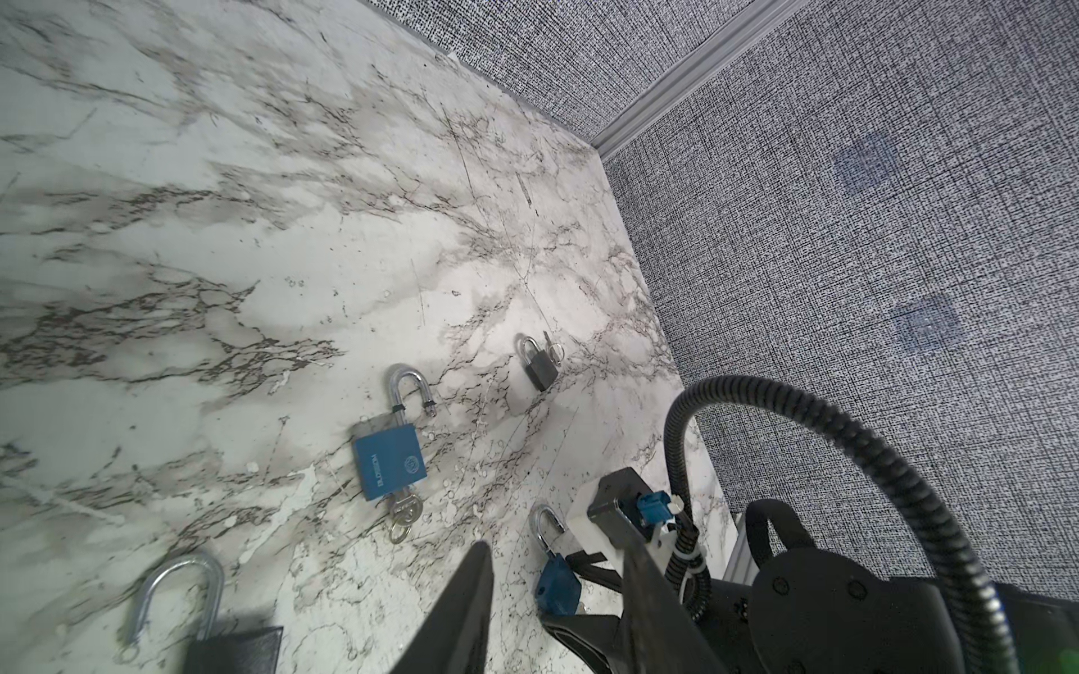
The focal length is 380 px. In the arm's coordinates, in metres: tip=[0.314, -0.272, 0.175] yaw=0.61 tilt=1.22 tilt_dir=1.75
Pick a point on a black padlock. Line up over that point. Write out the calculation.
Black padlock: pixel (541, 368)
Spot straight below the gripper: (552, 563)
Gap right in the picture ≈ 0.157 m, after correcting for the viewing angle (in raw pixels, the point is left of the landing spot)
Gap up in the picture ≈ 0.172 m
Picture right, in the arm's axes = (cos(yaw), sin(yaw)) = (cos(0.61), sin(0.61)) = (0.820, 0.573)
Picture up, in the arm's axes = (-sin(yaw), cos(yaw)) = (-0.573, 0.820)
Move = gap right × picture right + gap up × picture up = 0.157 × (0.820, 0.573) + 0.172 × (-0.573, 0.820) = (0.030, 0.231) m
New position = tip + move = (0.314, -0.272) + (0.030, 0.231) = (0.344, -0.041) m
Distance to move = √(0.030² + 0.231²) = 0.233 m
Already lined up (within 0.02 m)? 0.233 ≥ 0.02, so no
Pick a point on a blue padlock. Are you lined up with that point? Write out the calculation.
Blue padlock: pixel (560, 583)
Spot straight below the gripper: (552, 563)
Gap right in the picture ≈ 0.180 m
Gap up in the picture ≈ 0.002 m
Picture right, in the arm's axes = (cos(yaw), sin(yaw)) = (cos(0.61), sin(0.61)) = (0.820, 0.573)
Picture up, in the arm's axes = (-sin(yaw), cos(yaw)) = (-0.573, 0.820)
Move = gap right × picture right + gap up × picture up = 0.180 × (0.820, 0.573) + 0.002 × (-0.573, 0.820) = (0.146, 0.105) m
New position = tip + move = (0.314, -0.272) + (0.146, 0.105) = (0.460, -0.167) m
Distance to move = √(0.146² + 0.105²) = 0.180 m
Lined up (within 0.02 m)? 0.180 ≥ 0.02, so no
